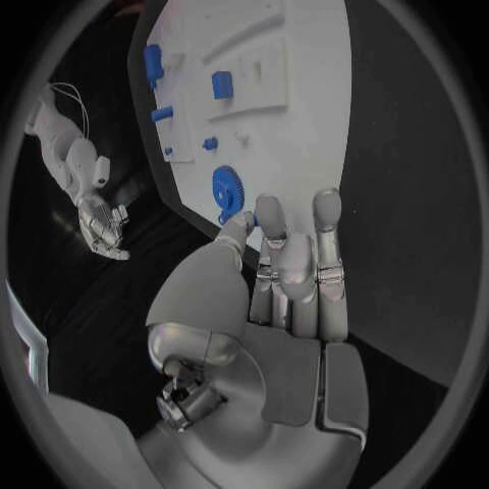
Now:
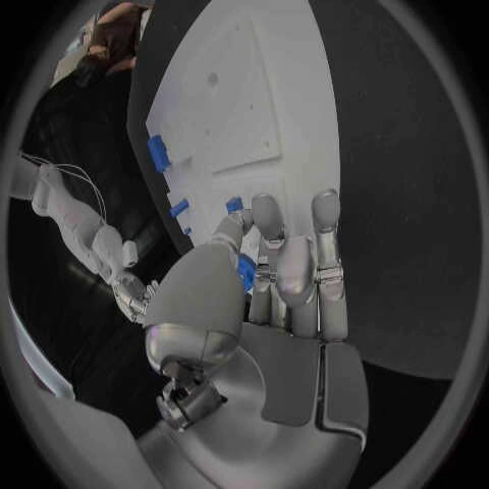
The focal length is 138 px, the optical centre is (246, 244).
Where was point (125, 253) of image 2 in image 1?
[97, 168]
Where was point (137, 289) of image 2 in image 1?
[104, 216]
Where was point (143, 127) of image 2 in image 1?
[143, 51]
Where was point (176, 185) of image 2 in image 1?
[165, 99]
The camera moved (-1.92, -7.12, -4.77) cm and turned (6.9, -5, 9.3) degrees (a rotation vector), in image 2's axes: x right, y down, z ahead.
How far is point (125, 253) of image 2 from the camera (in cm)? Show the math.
Same point in image 1: (97, 168)
Lens distortion: too large to triangulate
Depth by eye: about 25.7 cm
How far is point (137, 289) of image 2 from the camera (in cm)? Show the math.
Same point in image 1: (104, 216)
Lens distortion: too large to triangulate
Depth by eye: about 27.9 cm
